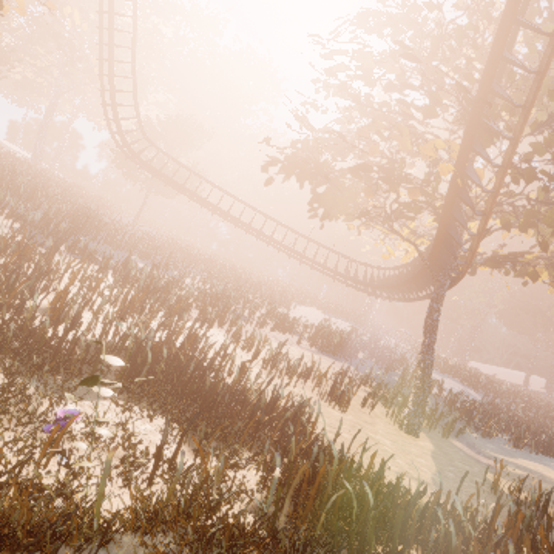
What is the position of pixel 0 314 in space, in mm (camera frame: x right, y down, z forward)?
(-6522, 852, 13377)

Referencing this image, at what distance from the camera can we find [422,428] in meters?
20.0

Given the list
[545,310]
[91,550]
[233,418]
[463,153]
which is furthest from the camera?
[545,310]

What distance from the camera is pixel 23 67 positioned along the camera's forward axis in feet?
205

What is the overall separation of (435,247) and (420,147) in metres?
5.05

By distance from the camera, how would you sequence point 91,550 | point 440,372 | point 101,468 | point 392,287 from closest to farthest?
point 91,550 < point 101,468 < point 392,287 < point 440,372

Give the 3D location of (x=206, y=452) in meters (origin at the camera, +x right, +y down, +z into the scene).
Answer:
(-1.28, 3.42, 10.19)

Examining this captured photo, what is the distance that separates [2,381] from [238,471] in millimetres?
4855

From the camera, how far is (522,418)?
3651cm

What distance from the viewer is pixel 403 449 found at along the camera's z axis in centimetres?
1602

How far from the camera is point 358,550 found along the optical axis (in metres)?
7.80

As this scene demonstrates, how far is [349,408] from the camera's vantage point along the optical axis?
1848 centimetres

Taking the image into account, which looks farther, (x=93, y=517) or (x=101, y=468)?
(x=101, y=468)

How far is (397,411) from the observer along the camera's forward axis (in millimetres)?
19298

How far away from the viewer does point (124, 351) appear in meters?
14.6

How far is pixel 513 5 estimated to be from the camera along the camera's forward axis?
1124 centimetres

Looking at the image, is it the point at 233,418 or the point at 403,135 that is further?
the point at 403,135

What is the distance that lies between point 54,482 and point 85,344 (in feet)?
19.6

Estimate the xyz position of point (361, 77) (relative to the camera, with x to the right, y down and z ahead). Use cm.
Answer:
(313, -715, 1715)

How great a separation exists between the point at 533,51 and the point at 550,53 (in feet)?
15.4

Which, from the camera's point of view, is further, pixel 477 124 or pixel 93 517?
pixel 477 124

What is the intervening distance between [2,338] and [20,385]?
1.74 m

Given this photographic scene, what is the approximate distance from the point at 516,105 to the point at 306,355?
15363 millimetres
